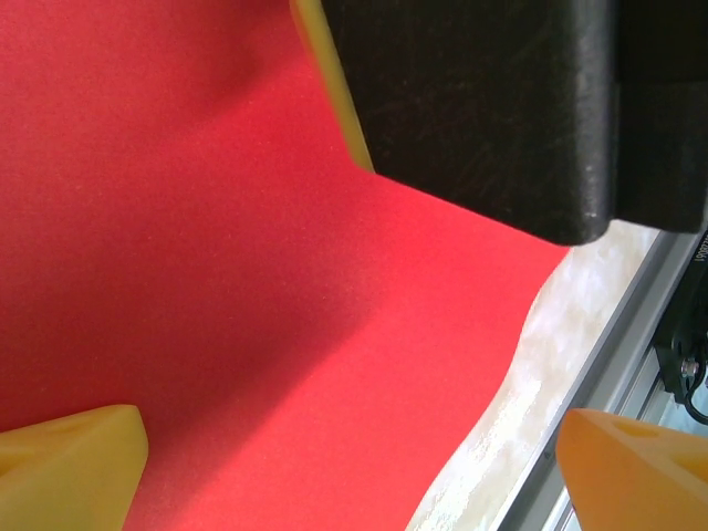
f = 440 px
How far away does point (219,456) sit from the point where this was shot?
0.11 meters
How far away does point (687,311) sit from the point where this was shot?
0.28 meters
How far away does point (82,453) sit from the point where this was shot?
0.07 meters
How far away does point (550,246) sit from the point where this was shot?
0.19 meters
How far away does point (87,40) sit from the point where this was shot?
0.08 meters
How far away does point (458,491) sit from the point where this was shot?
0.17 meters
